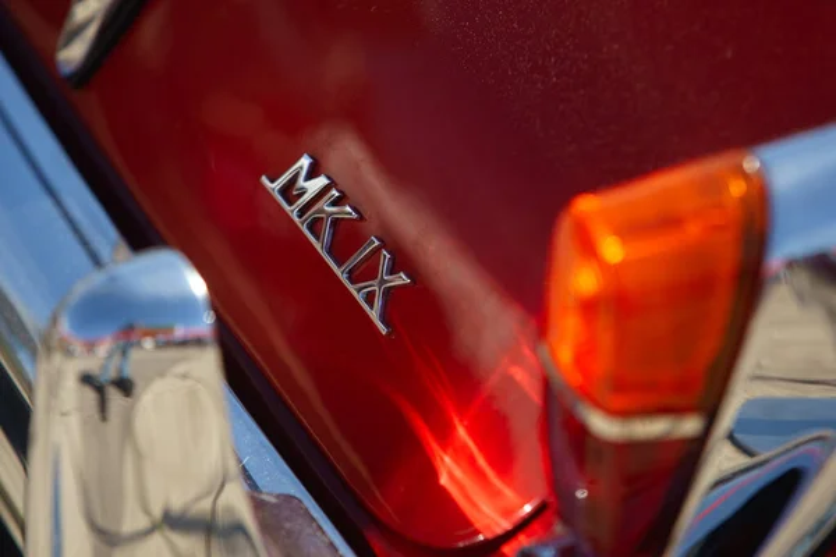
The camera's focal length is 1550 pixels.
Prompt: Which of the chrome mk ix badge at (328, 215) and the chrome trim strip at (622, 424) is the camera farther from? Tell me briefly.
Response: The farther one is the chrome mk ix badge.

Prompt: Estimate depth: pixel (592, 283). Tell me briefly.
Response: 0.449m.

Prompt: the amber turn signal lens at (658, 286) further from lens than pixel (679, 103)
Yes or no?
Response: no

Prompt: Depth reading at pixel (530, 137)? Tell me briefly.
Response: Roughly 0.620m from the viewpoint.

